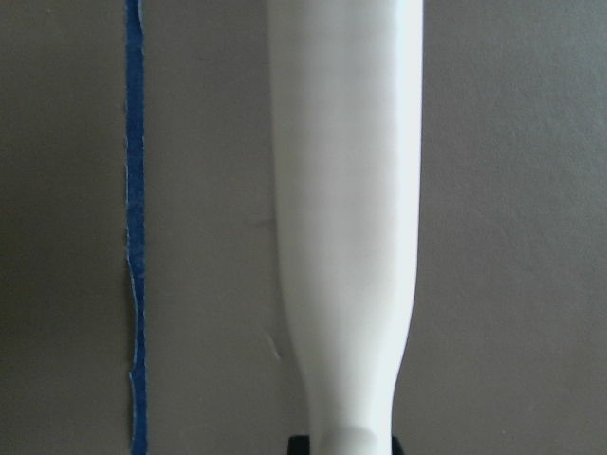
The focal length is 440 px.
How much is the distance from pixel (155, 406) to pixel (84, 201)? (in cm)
12.2 centimeters.
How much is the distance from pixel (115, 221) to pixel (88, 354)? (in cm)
7.9 centimeters.
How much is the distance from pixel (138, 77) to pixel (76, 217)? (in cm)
8.4 centimeters.
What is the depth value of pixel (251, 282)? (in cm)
23.9 centimeters.
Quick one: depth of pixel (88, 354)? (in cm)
25.0 centimeters.
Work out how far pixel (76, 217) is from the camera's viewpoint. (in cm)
24.3 centimeters.
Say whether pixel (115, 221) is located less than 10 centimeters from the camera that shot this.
No.
